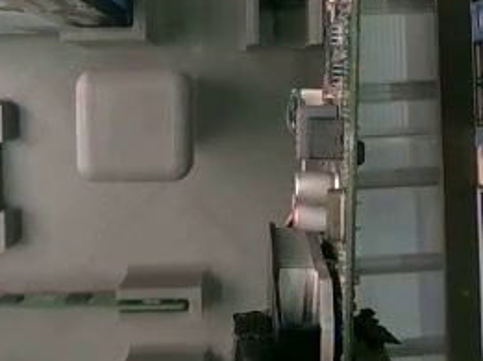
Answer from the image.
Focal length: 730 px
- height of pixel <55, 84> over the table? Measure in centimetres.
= 0.0
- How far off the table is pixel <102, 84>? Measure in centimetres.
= 13.9
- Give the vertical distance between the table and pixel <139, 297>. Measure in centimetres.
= 2.0
